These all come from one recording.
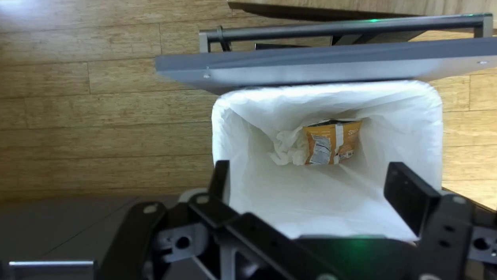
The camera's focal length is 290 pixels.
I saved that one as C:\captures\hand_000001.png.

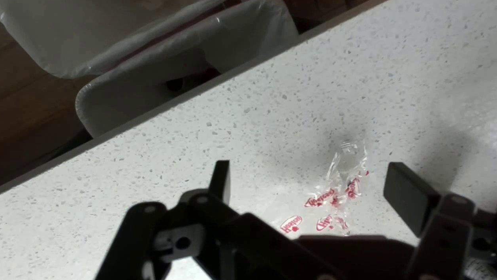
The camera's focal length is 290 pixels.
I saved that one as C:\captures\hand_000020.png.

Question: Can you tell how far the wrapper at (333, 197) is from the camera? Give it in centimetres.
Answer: About 32.8 cm

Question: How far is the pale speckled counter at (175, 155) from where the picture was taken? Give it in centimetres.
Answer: About 28.4 cm

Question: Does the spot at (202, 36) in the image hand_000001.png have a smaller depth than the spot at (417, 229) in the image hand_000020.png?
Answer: No

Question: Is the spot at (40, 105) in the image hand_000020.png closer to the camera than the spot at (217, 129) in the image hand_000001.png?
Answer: No

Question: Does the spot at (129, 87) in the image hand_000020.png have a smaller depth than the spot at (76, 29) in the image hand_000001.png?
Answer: Yes

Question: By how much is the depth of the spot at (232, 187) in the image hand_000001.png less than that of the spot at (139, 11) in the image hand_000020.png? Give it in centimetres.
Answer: 22.5 cm

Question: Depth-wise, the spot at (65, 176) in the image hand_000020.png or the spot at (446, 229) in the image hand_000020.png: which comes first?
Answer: The spot at (446, 229) in the image hand_000020.png

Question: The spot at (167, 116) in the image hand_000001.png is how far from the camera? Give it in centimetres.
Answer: About 131.1 cm

